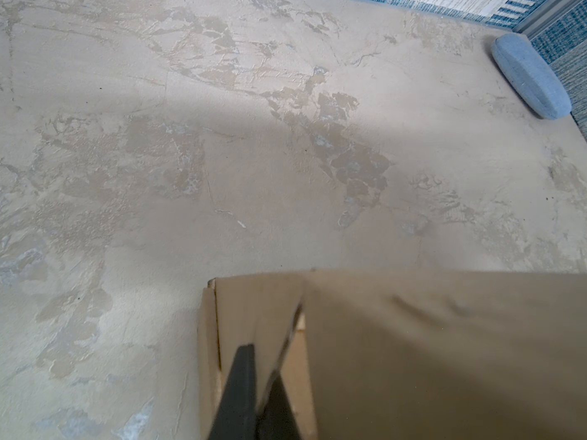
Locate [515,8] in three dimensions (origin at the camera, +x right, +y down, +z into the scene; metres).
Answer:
(0.437, -0.398, 0.606)

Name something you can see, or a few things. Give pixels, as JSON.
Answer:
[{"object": "box", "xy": [476, 350]}]

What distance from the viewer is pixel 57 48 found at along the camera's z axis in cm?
23.3

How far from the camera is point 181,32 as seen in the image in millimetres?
295

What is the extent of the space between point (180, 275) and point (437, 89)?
1.461ft

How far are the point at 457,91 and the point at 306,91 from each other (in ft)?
0.890

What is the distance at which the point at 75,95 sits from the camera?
229 millimetres

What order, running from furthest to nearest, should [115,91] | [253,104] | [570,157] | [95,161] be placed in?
1. [570,157]
2. [253,104]
3. [115,91]
4. [95,161]

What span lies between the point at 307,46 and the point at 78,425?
0.429 meters

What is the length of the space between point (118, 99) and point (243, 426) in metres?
0.284

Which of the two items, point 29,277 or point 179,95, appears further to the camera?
point 179,95

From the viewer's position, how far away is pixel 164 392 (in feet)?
0.662

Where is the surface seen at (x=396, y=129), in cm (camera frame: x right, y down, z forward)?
(13.2, -11.3, 38.6)

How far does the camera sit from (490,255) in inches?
15.08

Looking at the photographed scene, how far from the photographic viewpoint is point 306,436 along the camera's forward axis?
0.250 ft

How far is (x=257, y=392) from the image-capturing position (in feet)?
0.248

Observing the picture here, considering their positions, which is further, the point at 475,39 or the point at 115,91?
the point at 475,39

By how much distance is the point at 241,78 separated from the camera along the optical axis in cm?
31.0
